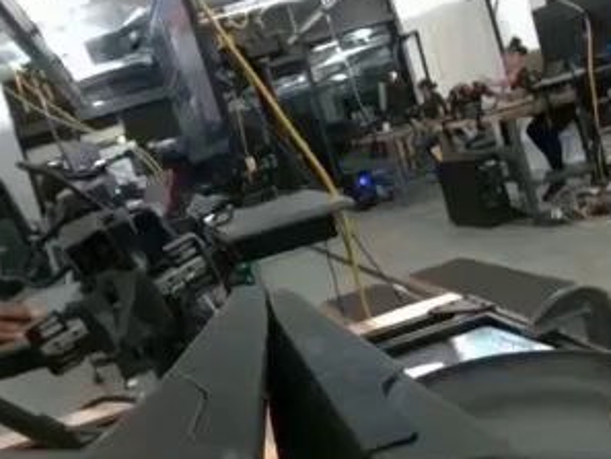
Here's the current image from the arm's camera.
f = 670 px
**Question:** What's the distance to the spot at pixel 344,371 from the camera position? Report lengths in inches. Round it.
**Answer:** about 3 in

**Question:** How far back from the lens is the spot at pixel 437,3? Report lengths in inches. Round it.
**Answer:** about 212 in

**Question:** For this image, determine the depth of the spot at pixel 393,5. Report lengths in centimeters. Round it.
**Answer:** about 544 cm

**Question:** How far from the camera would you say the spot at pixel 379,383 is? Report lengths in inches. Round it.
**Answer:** about 3 in

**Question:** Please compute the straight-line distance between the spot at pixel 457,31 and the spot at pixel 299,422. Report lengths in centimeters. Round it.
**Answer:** about 565 cm

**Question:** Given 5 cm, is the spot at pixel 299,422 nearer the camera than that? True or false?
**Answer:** false

